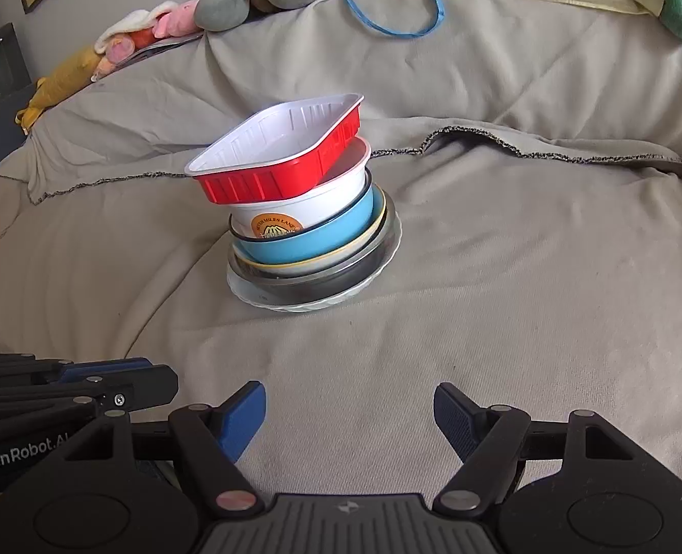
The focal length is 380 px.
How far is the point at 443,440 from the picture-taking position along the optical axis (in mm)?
254

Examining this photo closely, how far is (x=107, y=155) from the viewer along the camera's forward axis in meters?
0.95

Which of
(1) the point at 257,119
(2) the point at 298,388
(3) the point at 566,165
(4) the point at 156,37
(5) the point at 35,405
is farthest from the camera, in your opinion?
(4) the point at 156,37

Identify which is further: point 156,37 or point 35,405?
point 156,37

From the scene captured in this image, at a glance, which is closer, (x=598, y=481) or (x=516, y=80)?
(x=598, y=481)

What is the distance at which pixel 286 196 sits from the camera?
27.1 centimetres

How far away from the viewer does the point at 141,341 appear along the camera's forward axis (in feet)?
1.35

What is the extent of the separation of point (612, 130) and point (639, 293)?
0.39 metres

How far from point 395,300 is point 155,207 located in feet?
1.70

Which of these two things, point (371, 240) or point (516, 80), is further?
point (516, 80)

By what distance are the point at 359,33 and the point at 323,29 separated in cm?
6.8

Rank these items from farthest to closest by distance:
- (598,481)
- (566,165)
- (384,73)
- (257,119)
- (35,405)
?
(384,73), (566,165), (257,119), (35,405), (598,481)

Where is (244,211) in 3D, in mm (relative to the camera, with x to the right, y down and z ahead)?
(-78, -53, 300)

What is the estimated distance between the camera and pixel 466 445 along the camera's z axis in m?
0.10

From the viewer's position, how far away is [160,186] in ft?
2.34

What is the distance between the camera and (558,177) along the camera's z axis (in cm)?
45.9

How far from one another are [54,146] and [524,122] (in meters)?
1.41

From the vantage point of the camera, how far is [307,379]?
31.6cm

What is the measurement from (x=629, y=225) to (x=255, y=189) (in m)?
0.42

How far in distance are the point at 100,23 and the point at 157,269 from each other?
0.96 metres

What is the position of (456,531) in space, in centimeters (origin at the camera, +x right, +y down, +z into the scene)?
(1.7, 3.8, 4.6)

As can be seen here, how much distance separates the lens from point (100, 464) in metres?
0.06

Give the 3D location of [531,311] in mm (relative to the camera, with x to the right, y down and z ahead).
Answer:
(171, 30, 311)
